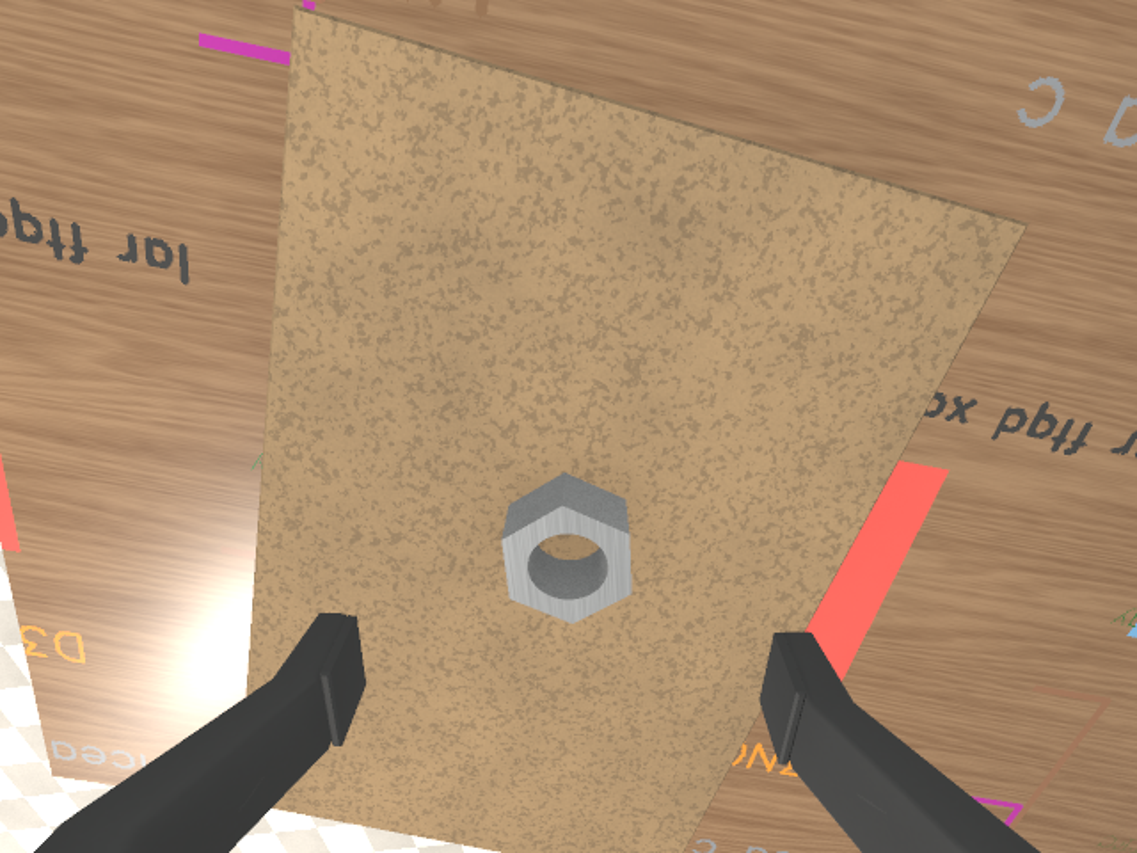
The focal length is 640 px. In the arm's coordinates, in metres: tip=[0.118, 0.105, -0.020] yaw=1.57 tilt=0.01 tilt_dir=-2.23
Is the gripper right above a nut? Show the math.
Nut: pixel (558, 576)
Going straight down, the gripper lands at: (570, 513)
Gap right in the picture ≈ -0.003 m
Gap up in the picture ≈ -0.016 m
Picture right, in the arm's axes = (cos(yaw), sin(yaw)) = (cos(1.57), sin(1.57)) = (0.001, 1.000)
Picture up, in the arm's axes = (-sin(yaw), cos(yaw)) = (-1.000, 0.001)
Move = gap right × picture right + gap up × picture up = -0.003 × (0.001, 1.000) + (-0.016) × (-1.000, 0.001) = (0.016, -0.003) m
New position = tip + move = (0.118, 0.105) + (0.016, -0.003) = (0.134, 0.102) m
Distance to move = √(0.016² + (-0.003)²) = 0.016 m
Lined up (within 0.02 m)? 0.016 < 0.02, so yes
